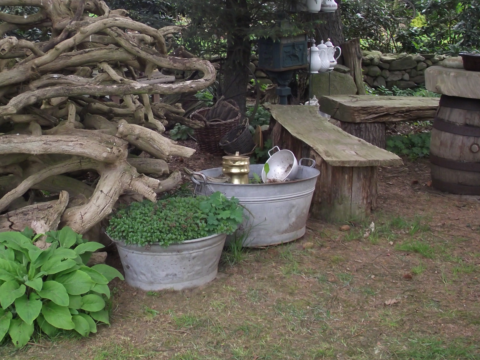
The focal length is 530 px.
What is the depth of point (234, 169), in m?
4.062
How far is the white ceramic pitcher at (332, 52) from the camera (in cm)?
659.0
